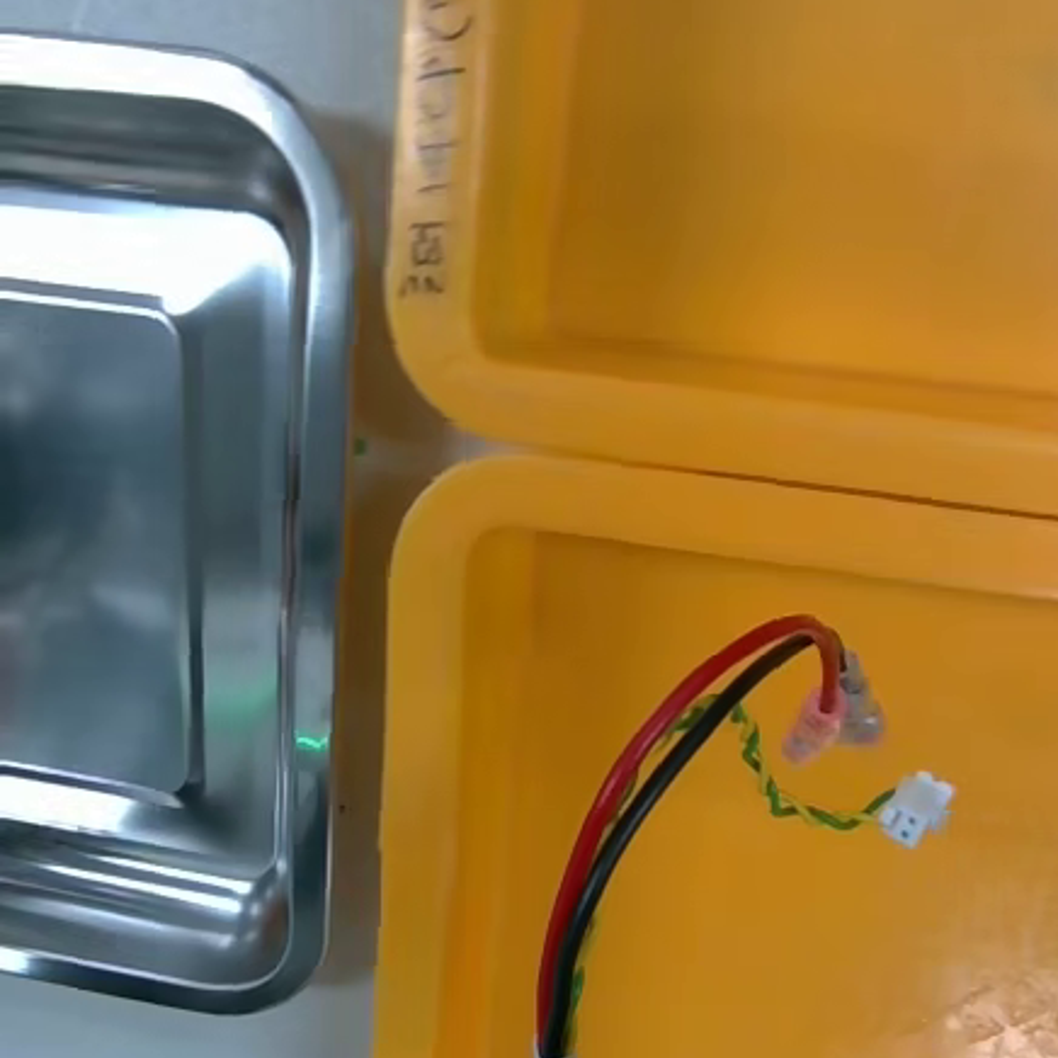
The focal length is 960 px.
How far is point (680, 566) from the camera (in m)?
0.255
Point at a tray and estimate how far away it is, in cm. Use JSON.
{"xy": [146, 484], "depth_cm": 27.0}
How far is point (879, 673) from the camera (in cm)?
25.6
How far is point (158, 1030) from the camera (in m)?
0.334
